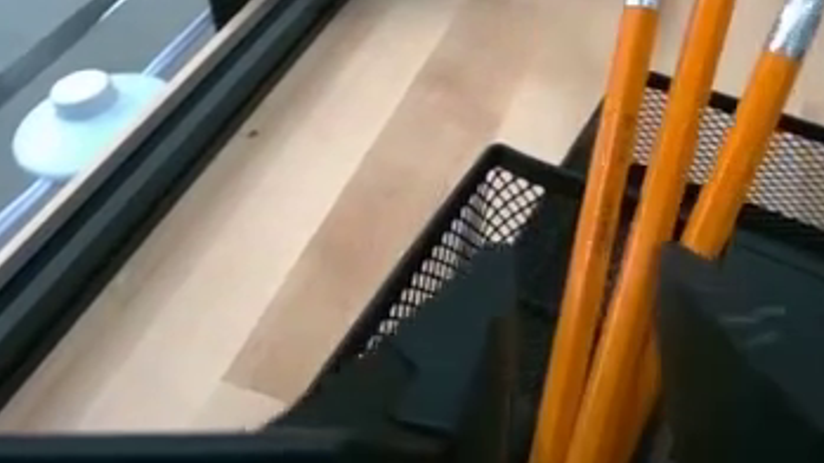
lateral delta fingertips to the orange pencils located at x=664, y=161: Right: 1.7 cm
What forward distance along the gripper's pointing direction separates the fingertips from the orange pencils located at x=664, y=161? 3.3 cm
